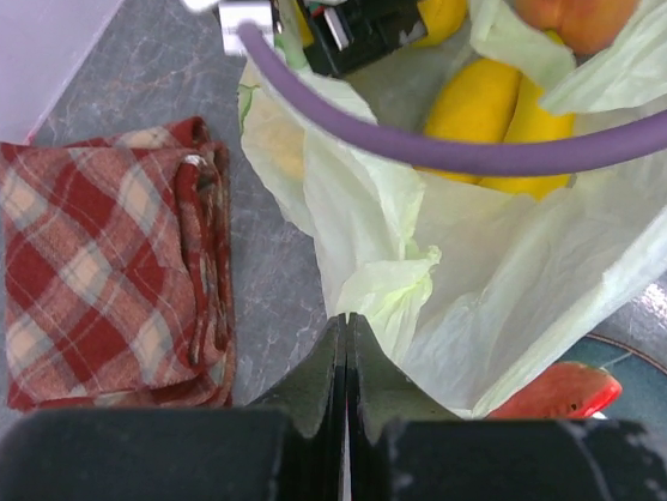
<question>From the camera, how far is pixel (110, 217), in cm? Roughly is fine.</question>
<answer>40</answer>
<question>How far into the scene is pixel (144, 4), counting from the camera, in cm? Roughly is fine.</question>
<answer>44</answer>
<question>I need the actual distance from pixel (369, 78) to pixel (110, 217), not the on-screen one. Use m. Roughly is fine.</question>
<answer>0.24</answer>
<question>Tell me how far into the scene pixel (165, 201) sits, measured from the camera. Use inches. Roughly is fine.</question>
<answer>14</answer>
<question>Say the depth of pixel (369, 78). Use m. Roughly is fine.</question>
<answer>0.38</answer>
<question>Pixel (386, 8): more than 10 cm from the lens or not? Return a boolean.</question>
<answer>True</answer>
